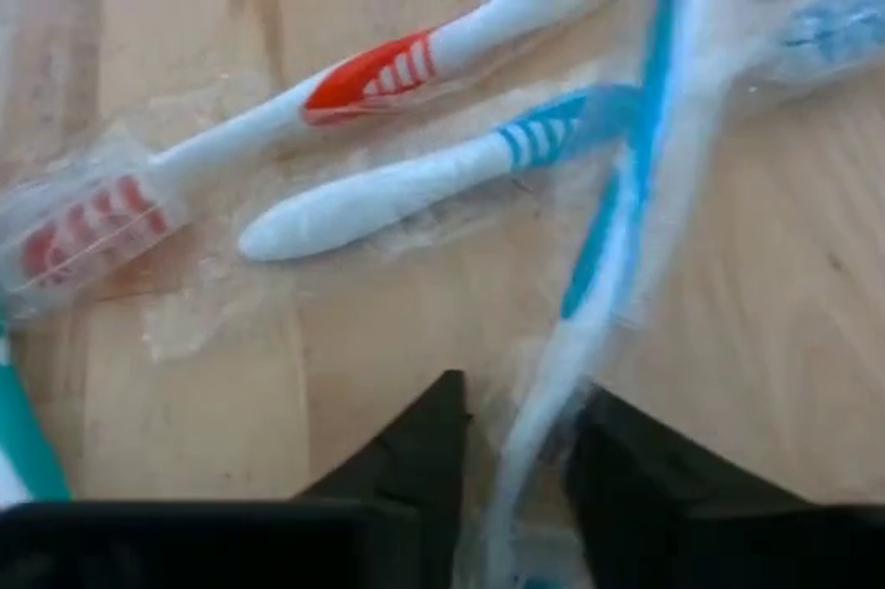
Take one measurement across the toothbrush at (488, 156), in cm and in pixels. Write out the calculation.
Real span ≈ 8.2 cm
Edges: (240, 250), (635, 101)
Span in pixels = √((635 − 240)² + (250 − 101)²) = 422 px
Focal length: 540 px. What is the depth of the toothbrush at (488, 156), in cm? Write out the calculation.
Distance from the camera = focal length × real span / span in pixels = 540 × 8.2 / 422 = 10.5 cm
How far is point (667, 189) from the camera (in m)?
0.11
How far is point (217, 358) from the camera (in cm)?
10.3
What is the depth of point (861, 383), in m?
0.10
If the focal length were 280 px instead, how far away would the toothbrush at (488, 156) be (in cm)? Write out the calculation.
Distance from the camera = focal length × real span / span in pixels = 280 × 8.2 / 422 = 5.4 cm
